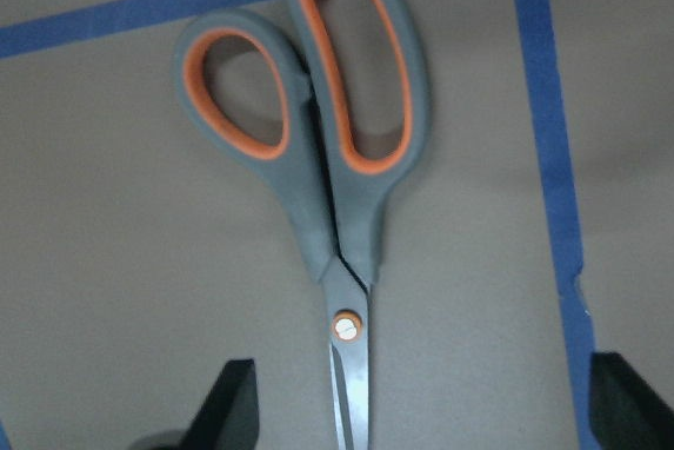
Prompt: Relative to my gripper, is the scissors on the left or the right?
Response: left

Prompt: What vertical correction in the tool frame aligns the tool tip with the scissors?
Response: up by 49 millimetres

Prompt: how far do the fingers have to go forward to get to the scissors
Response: 20 millimetres

